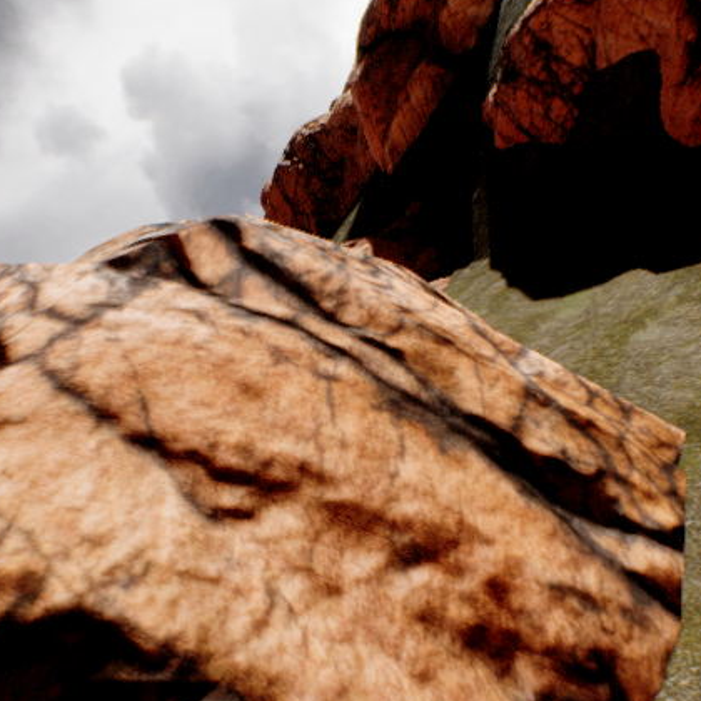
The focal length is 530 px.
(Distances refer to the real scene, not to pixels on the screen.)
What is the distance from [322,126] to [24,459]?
5622 centimetres

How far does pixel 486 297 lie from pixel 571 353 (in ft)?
21.9

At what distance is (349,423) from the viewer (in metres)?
5.77

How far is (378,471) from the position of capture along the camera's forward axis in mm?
5482

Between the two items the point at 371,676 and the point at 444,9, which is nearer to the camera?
the point at 371,676

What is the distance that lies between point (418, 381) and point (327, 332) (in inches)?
50.4

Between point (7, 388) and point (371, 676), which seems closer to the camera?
point (371, 676)

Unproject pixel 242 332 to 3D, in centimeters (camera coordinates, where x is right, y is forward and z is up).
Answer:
(-127, 617, 18)

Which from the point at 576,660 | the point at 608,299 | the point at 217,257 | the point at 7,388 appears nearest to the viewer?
the point at 7,388

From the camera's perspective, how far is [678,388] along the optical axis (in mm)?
9508

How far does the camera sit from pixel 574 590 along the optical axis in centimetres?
558

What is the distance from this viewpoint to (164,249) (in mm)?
6922

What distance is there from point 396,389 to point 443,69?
103ft

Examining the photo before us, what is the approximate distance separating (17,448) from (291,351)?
10.1 ft

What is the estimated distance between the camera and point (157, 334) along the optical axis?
18.3 feet

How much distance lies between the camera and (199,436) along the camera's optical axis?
4.81m

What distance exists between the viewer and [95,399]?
4523 millimetres

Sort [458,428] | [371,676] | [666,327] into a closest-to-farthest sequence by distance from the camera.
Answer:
1. [371,676]
2. [458,428]
3. [666,327]

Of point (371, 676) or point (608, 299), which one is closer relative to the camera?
point (371, 676)

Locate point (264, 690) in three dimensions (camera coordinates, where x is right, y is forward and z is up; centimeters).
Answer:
(-58, 334, -229)

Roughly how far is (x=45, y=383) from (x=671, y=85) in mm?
17576

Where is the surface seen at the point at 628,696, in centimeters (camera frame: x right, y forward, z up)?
(262, 506, -331)

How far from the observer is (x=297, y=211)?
5580 cm
